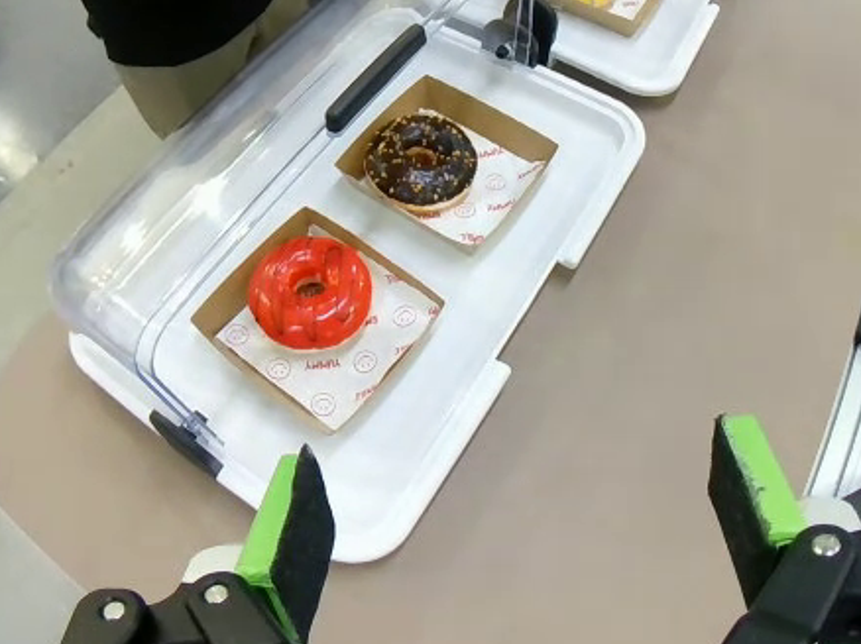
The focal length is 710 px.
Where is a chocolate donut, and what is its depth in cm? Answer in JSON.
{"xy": [421, 158], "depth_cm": 58.6}
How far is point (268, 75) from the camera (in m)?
0.427
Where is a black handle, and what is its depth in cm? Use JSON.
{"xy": [411, 40], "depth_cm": 42.0}
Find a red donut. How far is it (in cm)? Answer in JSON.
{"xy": [311, 285], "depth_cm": 51.8}
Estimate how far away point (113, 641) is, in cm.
7.9
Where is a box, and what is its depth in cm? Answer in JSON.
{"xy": [468, 222], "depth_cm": 57.3}
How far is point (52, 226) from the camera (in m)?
1.603
